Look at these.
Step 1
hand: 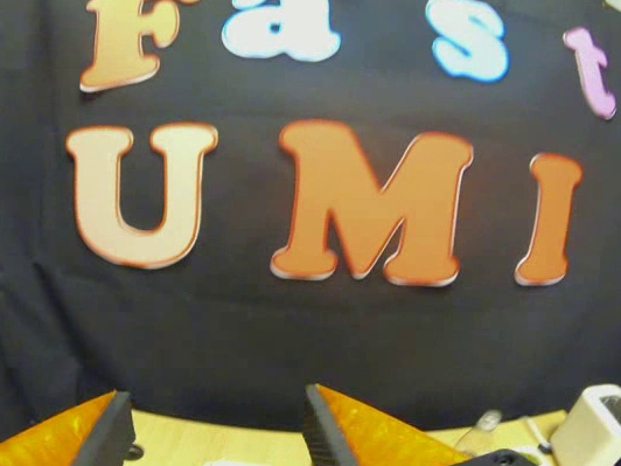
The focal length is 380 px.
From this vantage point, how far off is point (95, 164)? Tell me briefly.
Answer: Around 60.4 cm.
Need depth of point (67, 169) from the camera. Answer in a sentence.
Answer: It's about 61.6 cm away.
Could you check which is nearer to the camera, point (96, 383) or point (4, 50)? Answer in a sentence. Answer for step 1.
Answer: Point (4, 50) is closest.
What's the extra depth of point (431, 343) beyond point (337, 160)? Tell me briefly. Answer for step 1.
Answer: Around 8.8 cm deeper.
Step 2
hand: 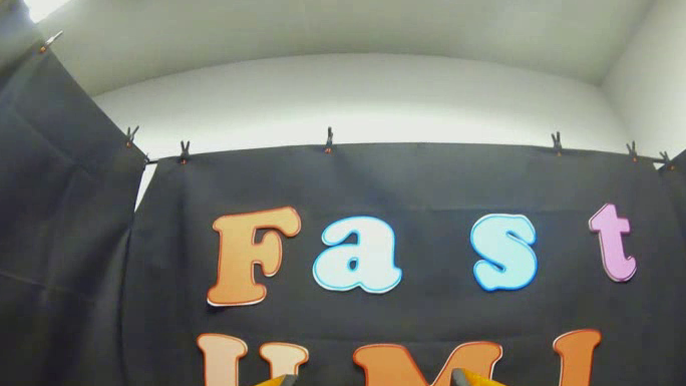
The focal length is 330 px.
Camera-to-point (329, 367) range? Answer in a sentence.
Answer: I'd estimate 56.9 cm.
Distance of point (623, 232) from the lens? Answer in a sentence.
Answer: It's about 48.5 cm away.
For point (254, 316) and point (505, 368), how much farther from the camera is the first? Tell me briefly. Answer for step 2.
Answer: Approximately 18.0 cm.
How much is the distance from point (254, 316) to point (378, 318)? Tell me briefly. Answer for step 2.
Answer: Around 29.1 cm, point to point.
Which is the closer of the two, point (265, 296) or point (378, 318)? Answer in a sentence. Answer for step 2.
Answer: Point (378, 318) sits closer.
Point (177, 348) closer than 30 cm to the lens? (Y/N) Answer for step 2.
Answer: N.
